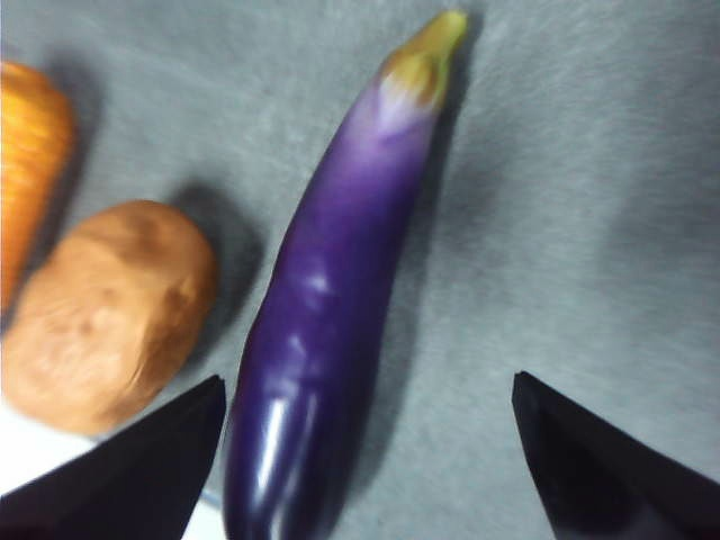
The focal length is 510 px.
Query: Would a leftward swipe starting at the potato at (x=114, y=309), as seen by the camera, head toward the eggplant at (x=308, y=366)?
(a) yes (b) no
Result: b
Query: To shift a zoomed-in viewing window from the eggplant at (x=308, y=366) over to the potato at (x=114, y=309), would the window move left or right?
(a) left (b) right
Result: a
